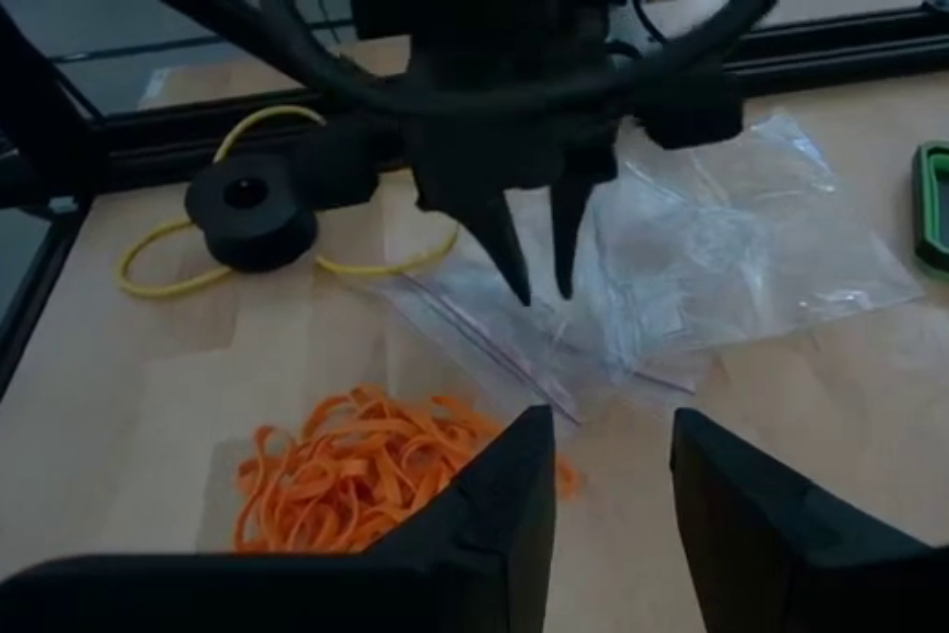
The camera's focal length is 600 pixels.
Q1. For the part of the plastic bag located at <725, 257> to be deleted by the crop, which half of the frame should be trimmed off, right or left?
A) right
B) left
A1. A

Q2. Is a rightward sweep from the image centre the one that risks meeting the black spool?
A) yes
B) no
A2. B

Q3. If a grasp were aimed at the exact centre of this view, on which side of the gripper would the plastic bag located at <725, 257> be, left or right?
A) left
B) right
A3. B

